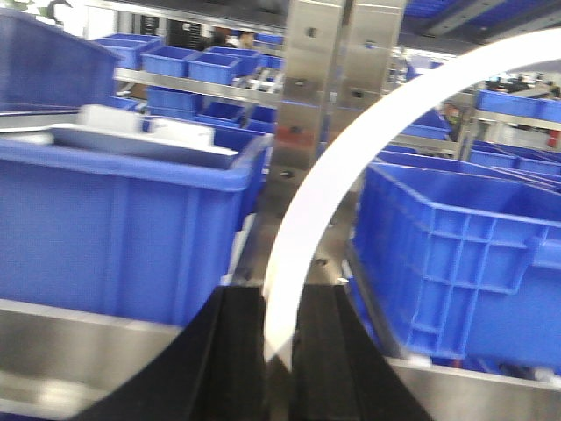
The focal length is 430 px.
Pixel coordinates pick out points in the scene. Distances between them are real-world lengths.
direct distance point x=314, y=39–point x=57, y=333 = 38.6 cm
distant one of point x=266, y=303, point x=20, y=88 = Point x=20, y=88
depth margin point x=314, y=39 over point x=124, y=169 = 6.4 cm
point x=87, y=222 distance from viewpoint = 39.8 cm
